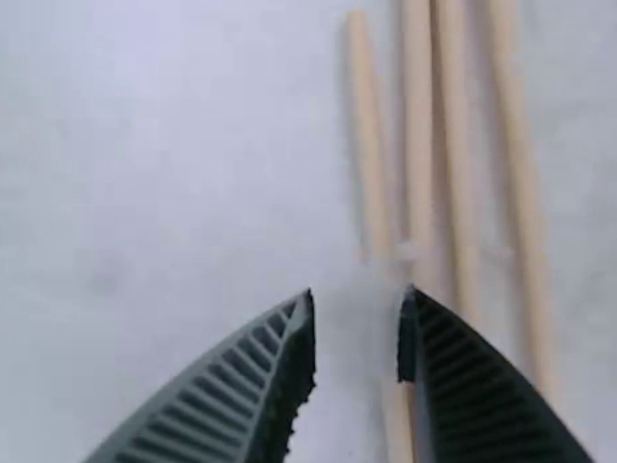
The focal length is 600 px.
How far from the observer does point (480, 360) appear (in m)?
0.102

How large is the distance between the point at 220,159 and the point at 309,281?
0.034m

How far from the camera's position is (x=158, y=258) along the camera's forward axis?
14.3 cm

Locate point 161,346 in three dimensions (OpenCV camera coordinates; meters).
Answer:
(-0.034, 0.027, 0.148)

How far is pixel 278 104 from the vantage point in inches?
5.18

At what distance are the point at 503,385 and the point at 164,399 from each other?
0.178 ft

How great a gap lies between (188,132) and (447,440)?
85 mm

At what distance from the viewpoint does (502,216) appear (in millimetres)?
129

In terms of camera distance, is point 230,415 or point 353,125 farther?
point 353,125

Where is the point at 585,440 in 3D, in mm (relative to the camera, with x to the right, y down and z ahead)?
(63, 47, 136)

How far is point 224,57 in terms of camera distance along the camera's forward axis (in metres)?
0.131

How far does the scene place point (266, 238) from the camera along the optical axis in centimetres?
13.8

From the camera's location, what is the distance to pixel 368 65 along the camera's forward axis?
127 millimetres

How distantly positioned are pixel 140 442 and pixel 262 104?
0.237 feet

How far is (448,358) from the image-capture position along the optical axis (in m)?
0.105

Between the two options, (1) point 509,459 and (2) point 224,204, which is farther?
(2) point 224,204

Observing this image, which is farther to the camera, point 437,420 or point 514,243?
point 514,243

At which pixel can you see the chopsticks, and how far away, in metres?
(439, 83), 0.126 metres
